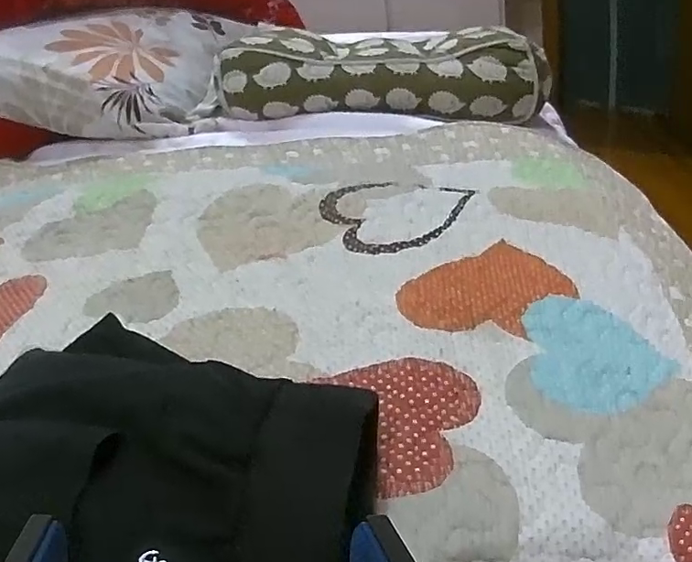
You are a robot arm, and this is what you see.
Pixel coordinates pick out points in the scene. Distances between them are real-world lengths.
Q1. Distance between the spot at (207, 201) and the spot at (271, 541) please
A1. 14.3 inches

Q2. Distance between the spot at (554, 267) and the spot at (364, 53) please
A2. 17.3 inches

Q3. Distance between the spot at (44, 125) and the spot at (161, 163) please
A3. 9.6 inches

Q4. Depth estimate for the spot at (207, 201), please.
A4. 19.1 inches

Q5. Guess how far the spot at (161, 163) is from the lens.
A5. 23.6 inches

Q6. Tell me if the spot at (271, 541) is nearer to the camera than 3.4 inches. (yes/no)
A6. no

Q7. How far back from the spot at (554, 267) is the spot at (364, 53) along the optical axis?
A7. 12.7 inches

Q8. Say the depth of the spot at (329, 124).
A8. 26.0 inches

